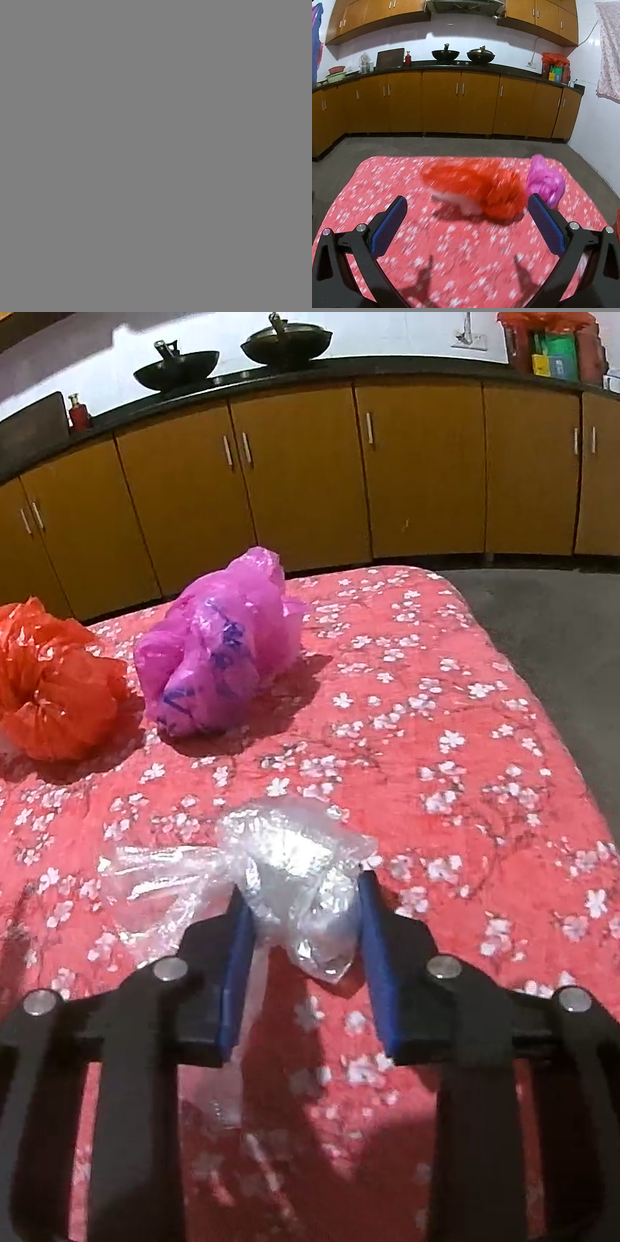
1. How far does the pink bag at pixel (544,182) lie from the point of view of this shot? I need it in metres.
0.21
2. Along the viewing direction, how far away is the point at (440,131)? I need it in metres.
1.54
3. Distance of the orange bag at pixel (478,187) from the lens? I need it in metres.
0.18
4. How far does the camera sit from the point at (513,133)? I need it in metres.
1.60
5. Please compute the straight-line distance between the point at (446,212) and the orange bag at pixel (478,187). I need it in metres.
0.08
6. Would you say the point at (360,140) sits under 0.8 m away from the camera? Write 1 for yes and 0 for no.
0
